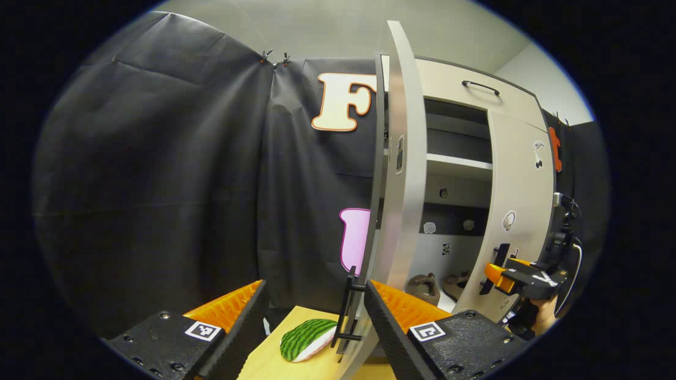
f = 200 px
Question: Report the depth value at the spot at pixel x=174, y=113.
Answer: about 13.2 inches

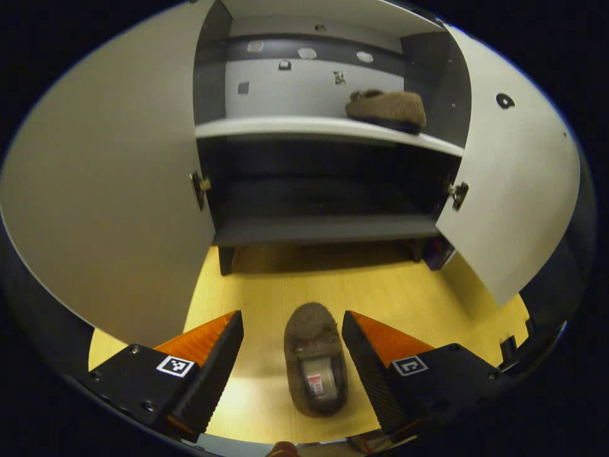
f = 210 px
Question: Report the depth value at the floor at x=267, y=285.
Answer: about 14.3 inches

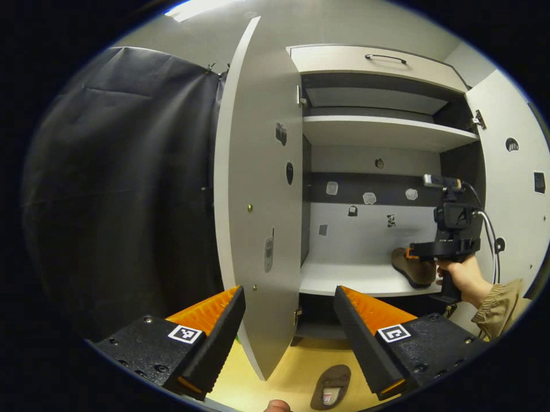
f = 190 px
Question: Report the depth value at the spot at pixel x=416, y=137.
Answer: about 14.3 inches

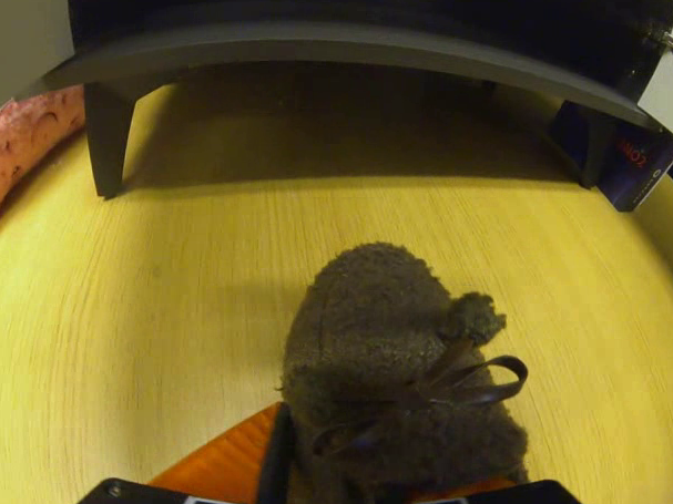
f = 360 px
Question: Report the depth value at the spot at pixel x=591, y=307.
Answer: about 8.1 inches

